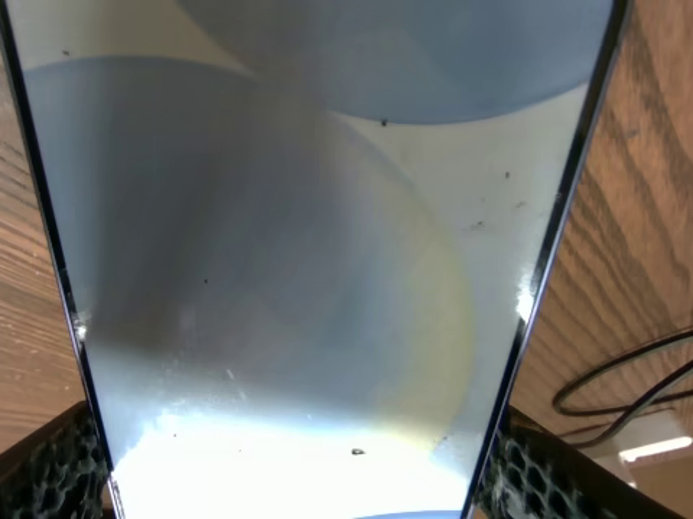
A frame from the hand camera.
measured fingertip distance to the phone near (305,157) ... 5.6 centimeters
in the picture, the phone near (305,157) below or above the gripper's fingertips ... above
